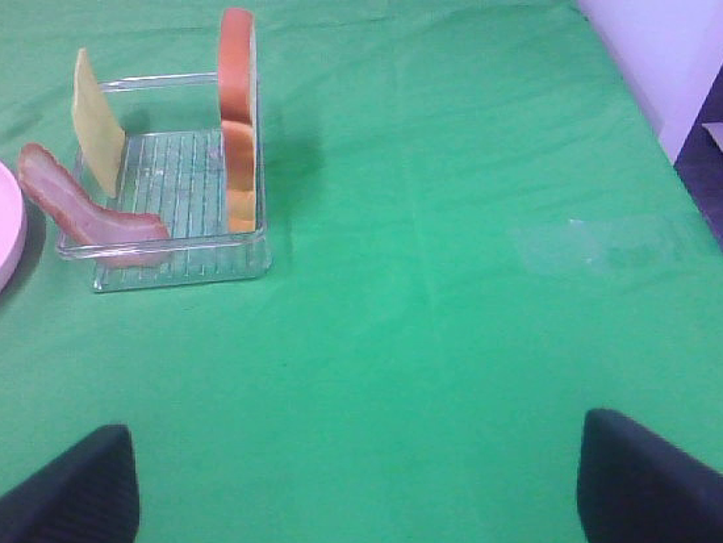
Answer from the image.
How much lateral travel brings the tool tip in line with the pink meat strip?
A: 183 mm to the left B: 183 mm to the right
A
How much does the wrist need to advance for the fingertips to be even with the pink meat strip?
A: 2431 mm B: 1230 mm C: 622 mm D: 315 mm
D
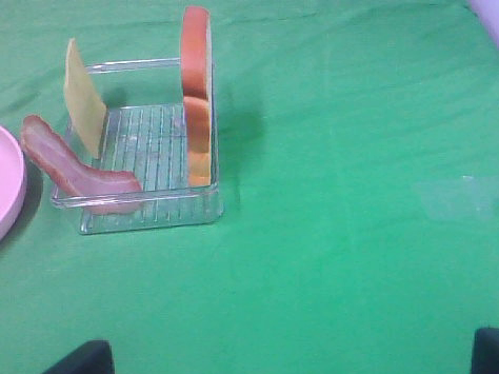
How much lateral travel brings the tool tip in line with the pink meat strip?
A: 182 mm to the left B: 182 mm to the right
A
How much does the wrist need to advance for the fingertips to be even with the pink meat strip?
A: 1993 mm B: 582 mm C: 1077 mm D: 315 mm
D
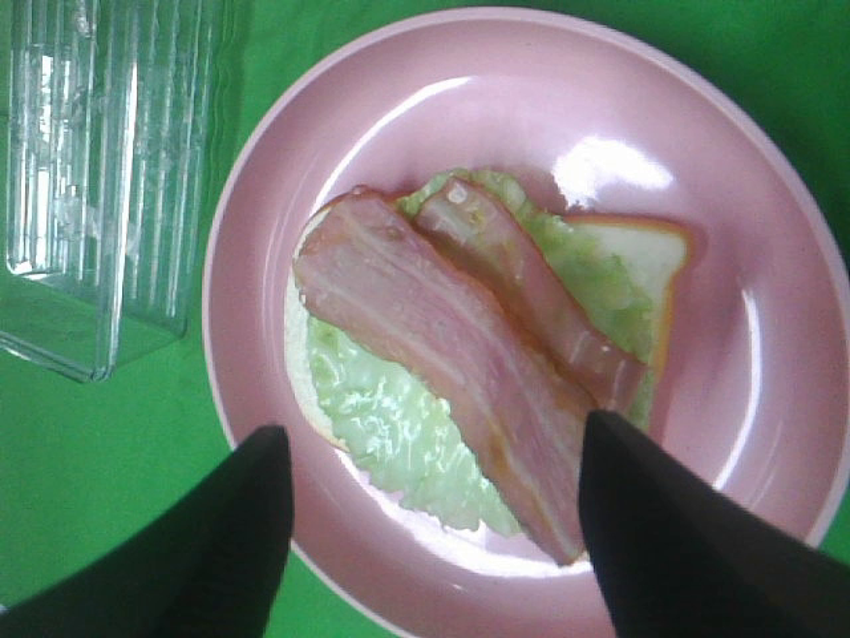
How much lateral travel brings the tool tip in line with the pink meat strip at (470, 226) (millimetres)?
15 mm to the right.
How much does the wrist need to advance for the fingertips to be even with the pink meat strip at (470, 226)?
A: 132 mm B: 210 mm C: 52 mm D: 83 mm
D
